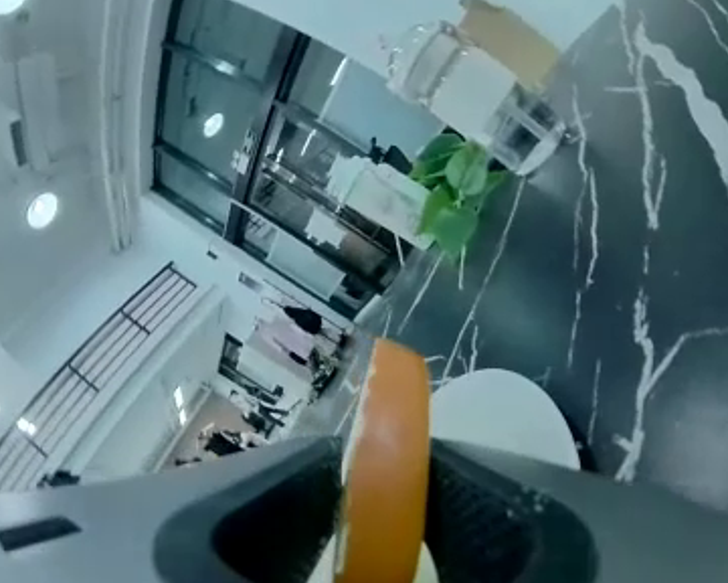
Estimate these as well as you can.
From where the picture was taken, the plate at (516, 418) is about 0.119 m away.
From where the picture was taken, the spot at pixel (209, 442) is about 4.550 m away.
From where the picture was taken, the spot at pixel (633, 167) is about 0.137 m away.
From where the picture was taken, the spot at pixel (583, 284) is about 0.138 m away.
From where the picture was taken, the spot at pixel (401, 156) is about 2.147 m away.
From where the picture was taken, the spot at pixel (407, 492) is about 0.077 m away.
